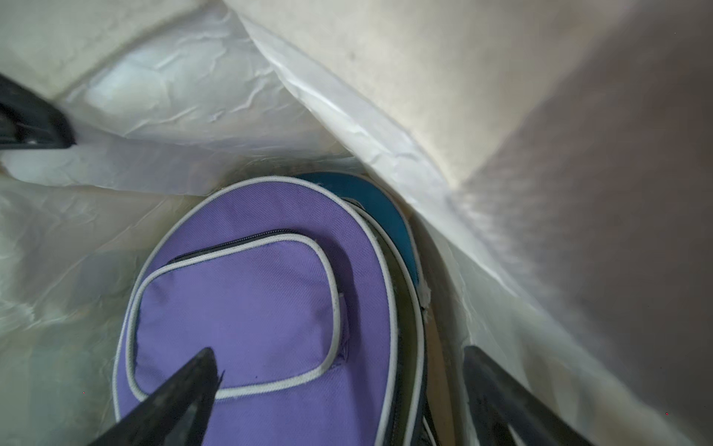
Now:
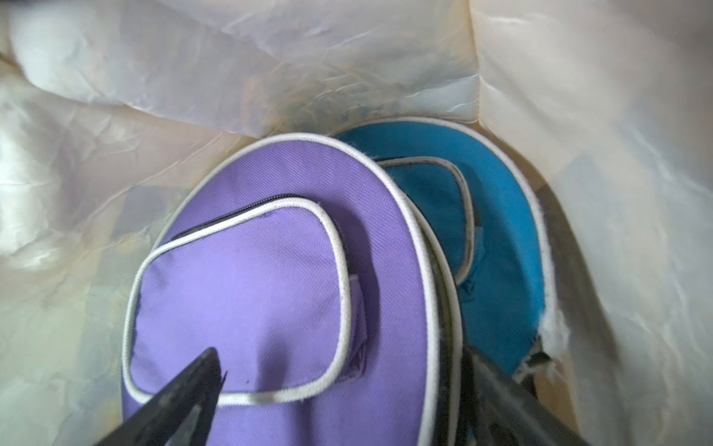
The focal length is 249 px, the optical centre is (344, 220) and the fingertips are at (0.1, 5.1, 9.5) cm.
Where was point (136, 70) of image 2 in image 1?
[110, 170]
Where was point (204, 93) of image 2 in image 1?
[158, 175]
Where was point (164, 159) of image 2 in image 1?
[119, 225]
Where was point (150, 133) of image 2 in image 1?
[108, 204]
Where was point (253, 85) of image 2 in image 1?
[196, 166]
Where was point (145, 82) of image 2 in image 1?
[115, 175]
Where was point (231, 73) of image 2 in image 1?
[179, 162]
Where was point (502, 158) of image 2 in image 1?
[390, 199]
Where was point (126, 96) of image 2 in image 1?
[97, 182]
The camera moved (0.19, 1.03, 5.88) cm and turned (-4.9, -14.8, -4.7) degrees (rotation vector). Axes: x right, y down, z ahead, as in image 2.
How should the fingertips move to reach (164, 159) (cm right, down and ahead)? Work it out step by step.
Same point in image 1: (119, 225)
Lens distortion: small
Without the rotation = (119, 225) rotated by (4.9, 14.8, 4.7) degrees = (216, 191)
Shift in x = 216 - 164 = 52 px
Pixels from centre = 216 - 344 = -128 px
Depth = (focal length * move right - pixels from centre * move ahead) / shift = (249 * 0.19 - (-128) * 5.88) / 52 = (47.31 - (-752.64)) / 52 = 799.95 / 52 = 15.4 cm
Right of the camera: about -11.1 cm
Down from the camera: about -3.5 cm
From the fingertips = (right, down, depth) - fingertips = (-11.1, -3.5, 15.4) - (0.1, 5.1, 9.5) = (-11.2, -8.6, 5.9) cm
Between the fingers? no
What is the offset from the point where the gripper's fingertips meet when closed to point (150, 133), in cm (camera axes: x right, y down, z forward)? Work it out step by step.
Same point in image 1: (108, 204)
Lens distortion: small
Without the rotation = (108, 204) rotated by (4.9, 14.8, 4.7) degrees = (209, 173)
Shift in x = 209 - 150 = 59 px
Pixels from centre = 209 - 344 = -135 px
Depth = (focal length * move right - pixels from centre * move ahead) / shift = (249 * 0.19 - (-135) * 5.88) / 59 = (47.31 - (-793.8)) / 59 = 841.11 / 59 = 14.3 cm
Right of the camera: about -11.1 cm
Down from the camera: about -4.6 cm
From the fingertips = (right, down, depth) - fingertips = (-11.1, -4.6, 14.3) - (0.1, 5.1, 9.5) = (-11.2, -9.7, 4.8) cm
Between the fingers? no
